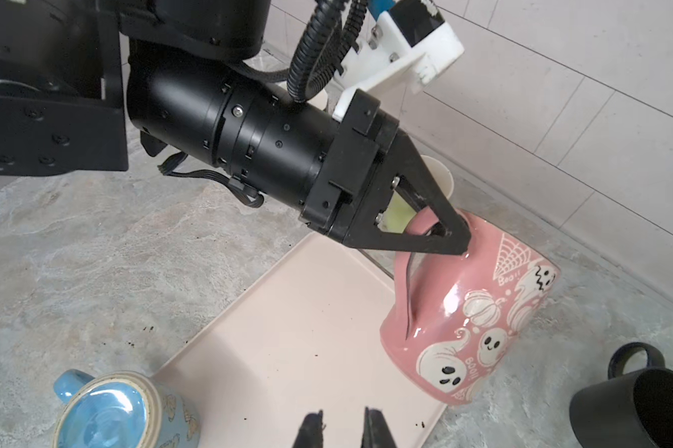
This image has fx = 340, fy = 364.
In the camera image, which side of the pink mug, right or left, is the one nearer the gripper?
left

Suppose two grippers wait at opposite side edges of the image. Which one, right or left, has the shorter reach to the pink mug?
right

